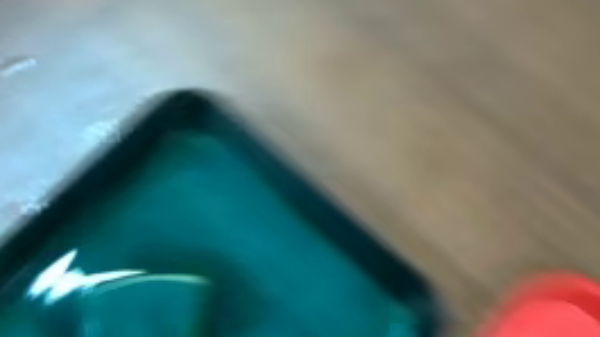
sensor-to-point (585, 84) distance = 45.9 centimetres.
depth of point (73, 258) = 38.1 centimetres.
point (112, 277) camera distance = 38.1 centimetres.
camera-to-point (490, 12) distance = 46.5 centimetres.
point (279, 7) to point (73, 258) straight line = 18.5 centimetres.
spatial distance point (173, 234) to point (585, 84) = 27.3 centimetres.
